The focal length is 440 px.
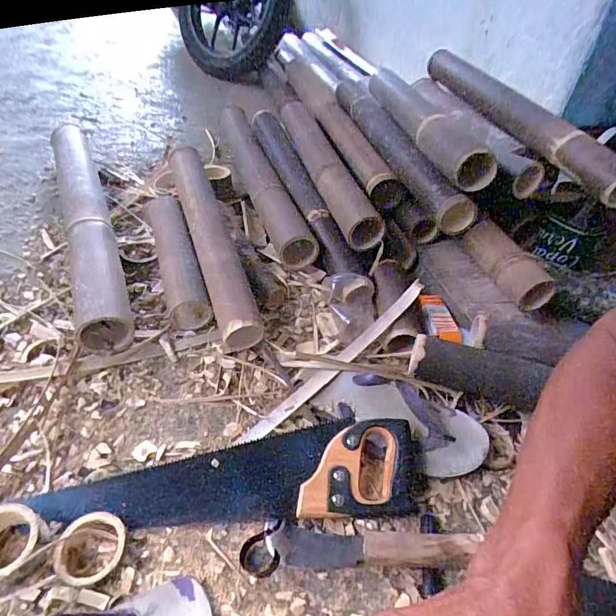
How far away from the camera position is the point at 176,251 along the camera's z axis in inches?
27.44

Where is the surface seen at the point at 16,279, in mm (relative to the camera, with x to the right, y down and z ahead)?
(-481, -47, 728)

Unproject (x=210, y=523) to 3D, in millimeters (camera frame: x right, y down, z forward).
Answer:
(-110, 242, 494)

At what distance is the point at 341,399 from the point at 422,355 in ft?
0.407

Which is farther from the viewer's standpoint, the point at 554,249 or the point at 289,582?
the point at 554,249

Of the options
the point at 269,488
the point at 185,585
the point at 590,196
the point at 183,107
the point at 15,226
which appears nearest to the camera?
the point at 185,585

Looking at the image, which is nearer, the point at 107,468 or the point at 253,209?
the point at 107,468

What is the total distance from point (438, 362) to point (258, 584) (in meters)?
0.339

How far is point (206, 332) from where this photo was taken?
0.672 metres

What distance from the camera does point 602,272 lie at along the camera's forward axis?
728mm

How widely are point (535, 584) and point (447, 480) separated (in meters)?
0.333

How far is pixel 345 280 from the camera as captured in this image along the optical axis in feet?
2.357

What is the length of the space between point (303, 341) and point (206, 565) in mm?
337

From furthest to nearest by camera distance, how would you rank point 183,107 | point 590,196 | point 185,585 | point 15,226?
point 183,107 → point 15,226 → point 590,196 → point 185,585

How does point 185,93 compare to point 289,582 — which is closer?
point 289,582

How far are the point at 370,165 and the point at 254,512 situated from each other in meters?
0.634

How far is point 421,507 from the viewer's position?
52.2 centimetres

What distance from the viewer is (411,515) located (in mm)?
515

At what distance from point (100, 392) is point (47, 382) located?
0.071 metres

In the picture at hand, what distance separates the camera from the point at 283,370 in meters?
0.638

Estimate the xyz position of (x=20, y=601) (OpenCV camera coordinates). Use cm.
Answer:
(-27.7, 28.3, 42.5)

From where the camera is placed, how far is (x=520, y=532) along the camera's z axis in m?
0.250

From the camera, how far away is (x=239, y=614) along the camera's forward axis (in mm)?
437
